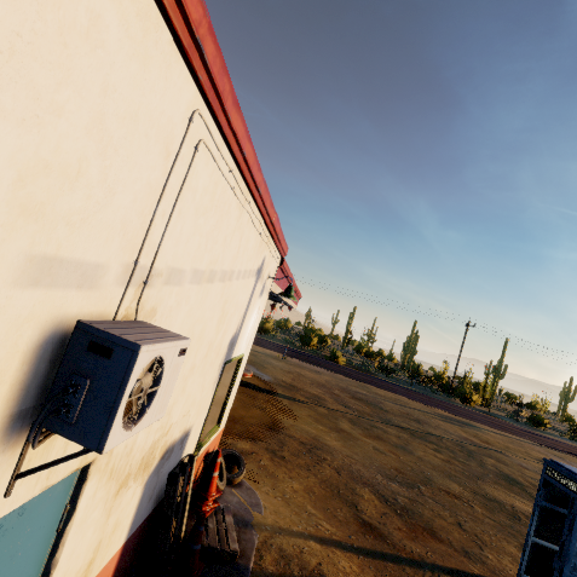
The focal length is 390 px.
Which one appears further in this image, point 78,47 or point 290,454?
point 290,454

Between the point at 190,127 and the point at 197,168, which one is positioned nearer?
the point at 190,127

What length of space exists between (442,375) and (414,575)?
58021 mm

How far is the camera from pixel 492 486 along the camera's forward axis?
1505 centimetres

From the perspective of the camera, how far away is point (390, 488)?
1138 centimetres

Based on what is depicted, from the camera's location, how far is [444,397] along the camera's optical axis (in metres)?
40.9

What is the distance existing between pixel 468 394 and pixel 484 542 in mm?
32814

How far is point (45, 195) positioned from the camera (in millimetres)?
1457

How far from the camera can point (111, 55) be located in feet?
5.05

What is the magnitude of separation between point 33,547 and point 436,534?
30.9ft

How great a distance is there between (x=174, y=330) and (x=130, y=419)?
4.56 feet

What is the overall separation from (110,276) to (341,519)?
26.9ft

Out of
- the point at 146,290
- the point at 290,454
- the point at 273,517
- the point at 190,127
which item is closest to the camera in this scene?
the point at 190,127

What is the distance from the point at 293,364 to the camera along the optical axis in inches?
1082

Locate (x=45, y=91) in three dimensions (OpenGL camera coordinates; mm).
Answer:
(-886, 717, -1283)

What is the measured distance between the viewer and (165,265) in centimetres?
282

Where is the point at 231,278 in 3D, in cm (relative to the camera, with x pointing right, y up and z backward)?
(-76, 14, -498)

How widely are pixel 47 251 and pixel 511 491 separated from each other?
58.8ft

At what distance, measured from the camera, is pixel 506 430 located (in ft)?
100

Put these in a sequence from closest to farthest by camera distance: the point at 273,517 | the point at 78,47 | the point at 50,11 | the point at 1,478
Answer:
the point at 50,11 → the point at 78,47 → the point at 1,478 → the point at 273,517

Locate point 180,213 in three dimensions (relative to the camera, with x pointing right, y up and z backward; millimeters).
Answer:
(-809, 564, -2780)

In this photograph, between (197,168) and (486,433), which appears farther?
(486,433)

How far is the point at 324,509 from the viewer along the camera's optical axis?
8.62m
